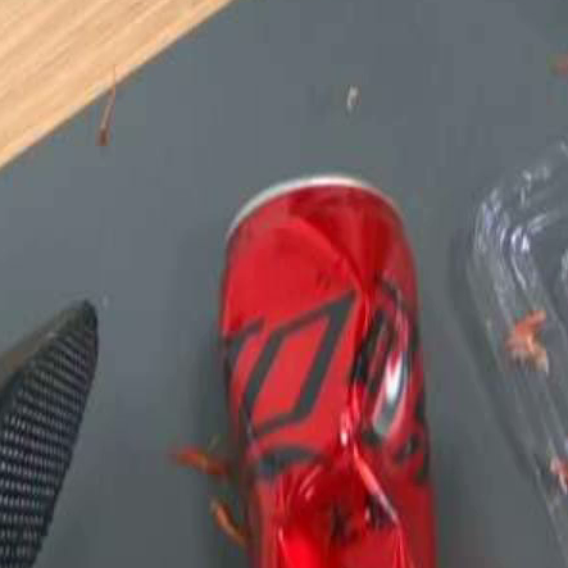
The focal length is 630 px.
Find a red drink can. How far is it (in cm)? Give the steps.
Location: (323, 368)
Endpoints: (237, 444), (426, 429)
Size in the image = √((426 - 237)² + (444 - 429)²) = 190 px
True size ≈ 4.8 cm
Depth = focal length × true size / size in the image = 630 × 4.8 / 190 = 15.9 cm
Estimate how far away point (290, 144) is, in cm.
25.5
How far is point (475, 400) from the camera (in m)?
0.194
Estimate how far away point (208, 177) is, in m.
0.261
